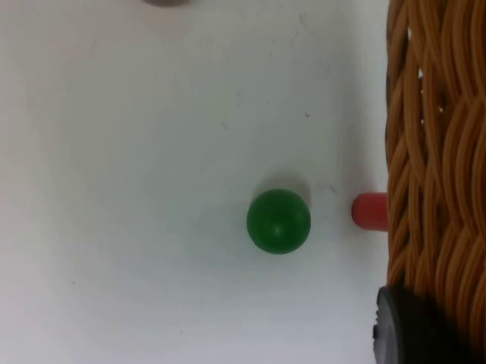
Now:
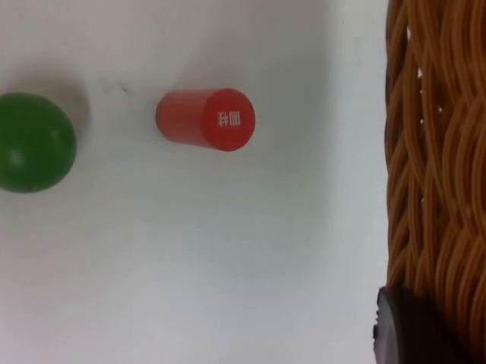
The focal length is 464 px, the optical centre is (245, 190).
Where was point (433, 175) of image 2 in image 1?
on the gripper
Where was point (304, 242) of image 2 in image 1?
hidden
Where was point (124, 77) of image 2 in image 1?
[333, 181]
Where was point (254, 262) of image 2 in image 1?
hidden
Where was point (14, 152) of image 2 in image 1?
[274, 227]
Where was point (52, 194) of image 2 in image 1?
[278, 258]
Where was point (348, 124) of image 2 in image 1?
out of view
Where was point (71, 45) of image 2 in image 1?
[303, 158]
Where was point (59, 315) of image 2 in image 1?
[272, 351]
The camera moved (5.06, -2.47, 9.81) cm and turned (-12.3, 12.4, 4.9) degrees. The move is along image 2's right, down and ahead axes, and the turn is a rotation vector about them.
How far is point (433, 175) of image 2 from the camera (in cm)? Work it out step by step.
Match in image 1: it moves with the camera, so can't triangulate
Estimated depth ≈ 10.9 cm
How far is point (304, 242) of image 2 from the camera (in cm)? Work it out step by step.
Match in image 1: hidden, so can't triangulate
Estimated depth ≈ 32.9 cm
